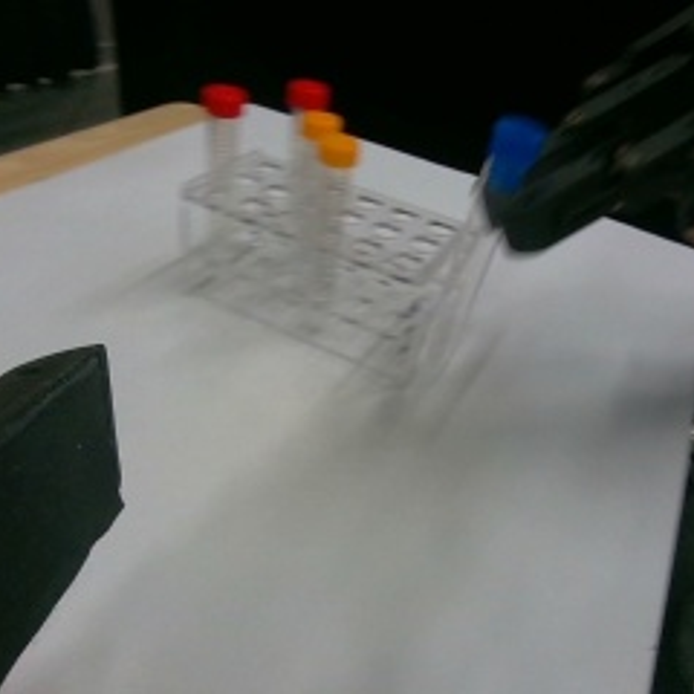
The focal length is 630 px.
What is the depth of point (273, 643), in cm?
23.4
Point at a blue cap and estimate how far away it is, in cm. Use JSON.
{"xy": [521, 134], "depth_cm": 20.8}
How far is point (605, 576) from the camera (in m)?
0.28
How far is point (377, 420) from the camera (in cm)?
33.4
